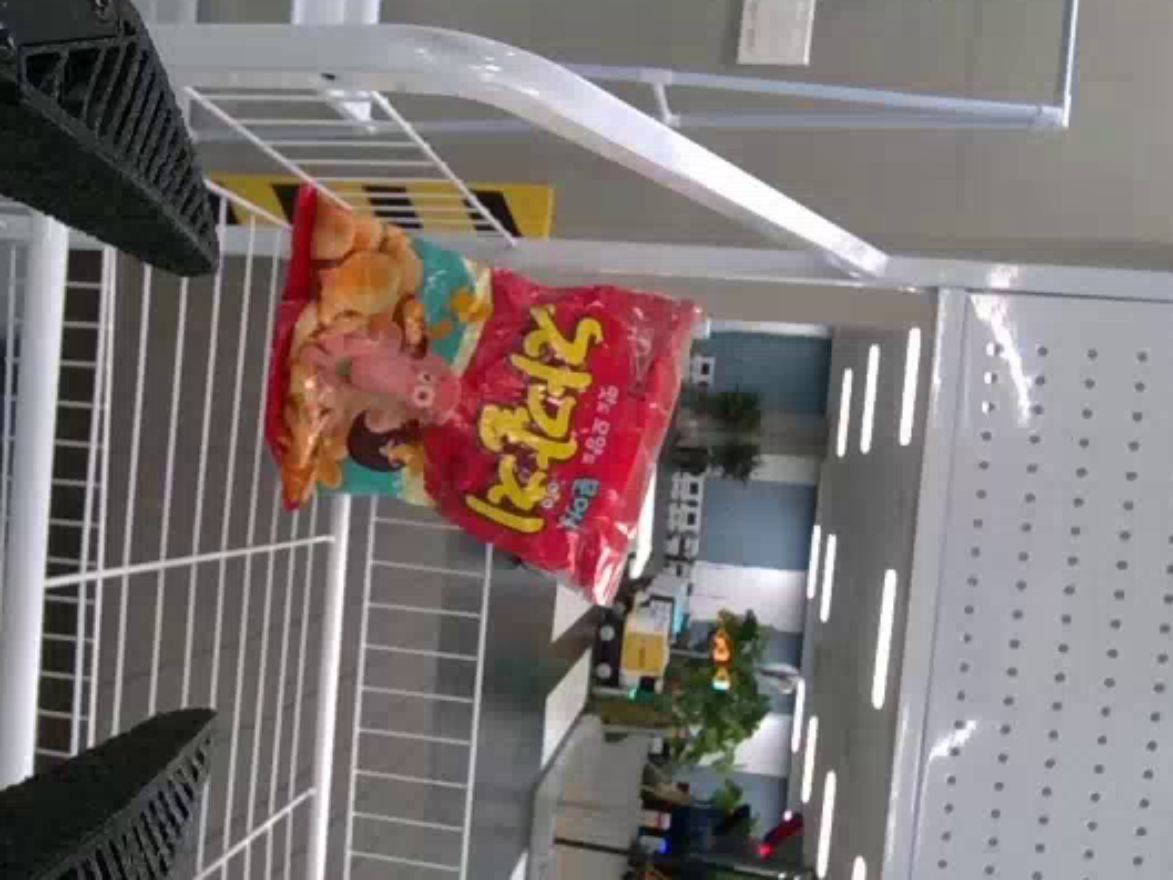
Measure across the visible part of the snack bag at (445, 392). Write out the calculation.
Physical size ≈ 21.1 cm
Opposite edges: (276, 341), (656, 456)
Apparent size = √((656 - 276)² + (456 - 341)²) = 397 px
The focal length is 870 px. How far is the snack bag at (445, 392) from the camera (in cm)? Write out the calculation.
Depth = focal length · physical size / apparent size = 870 · 21.1 / 397 = 46.2 cm
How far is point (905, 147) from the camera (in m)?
1.42
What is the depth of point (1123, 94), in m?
1.36
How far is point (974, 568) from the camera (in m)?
0.48
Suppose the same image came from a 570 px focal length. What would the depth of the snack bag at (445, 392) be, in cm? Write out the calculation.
Depth = focal length · physical size / apparent size = 570 · 21.1 / 397 = 30.3 cm
